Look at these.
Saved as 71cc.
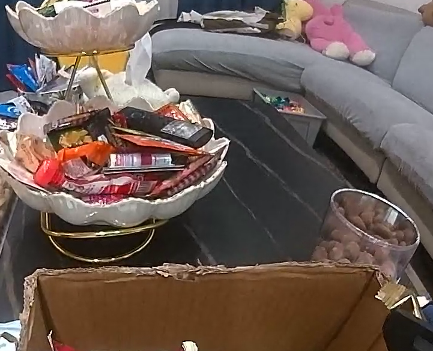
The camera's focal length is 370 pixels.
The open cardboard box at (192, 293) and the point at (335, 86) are 1.5 m apart.
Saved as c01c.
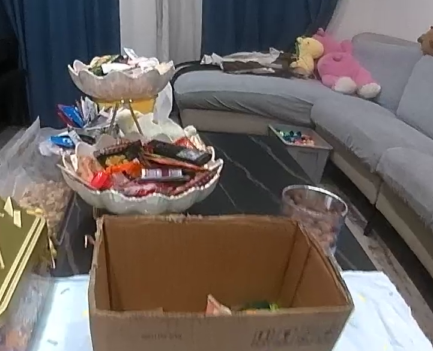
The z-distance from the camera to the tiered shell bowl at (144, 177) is 0.6 m.
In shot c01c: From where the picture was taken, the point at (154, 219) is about 0.4 m away.
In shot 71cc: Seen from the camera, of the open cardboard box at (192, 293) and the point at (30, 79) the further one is the point at (30, 79).
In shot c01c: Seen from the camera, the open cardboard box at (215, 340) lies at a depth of 0.3 m.
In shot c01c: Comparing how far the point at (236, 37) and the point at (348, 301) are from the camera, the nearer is the point at (348, 301).
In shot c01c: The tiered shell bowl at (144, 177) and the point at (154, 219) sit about 0.2 m from each other.
